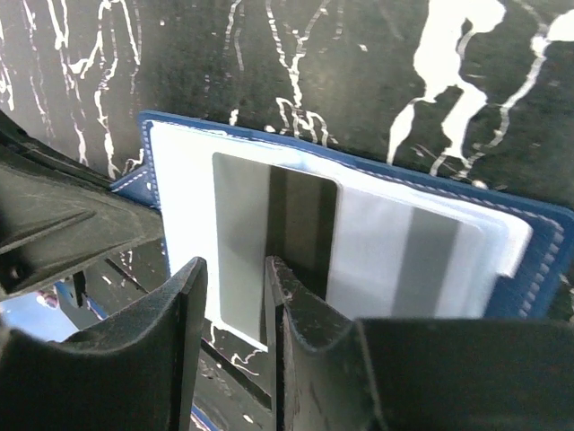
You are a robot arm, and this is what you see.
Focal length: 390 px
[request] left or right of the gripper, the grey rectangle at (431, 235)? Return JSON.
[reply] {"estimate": "right"}
